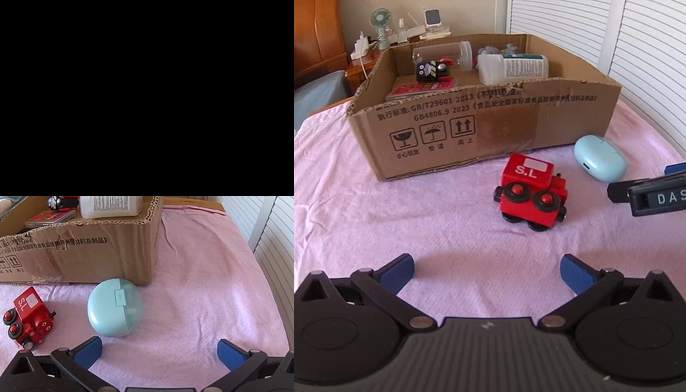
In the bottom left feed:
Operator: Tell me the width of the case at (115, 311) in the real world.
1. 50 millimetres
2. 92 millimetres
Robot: 1
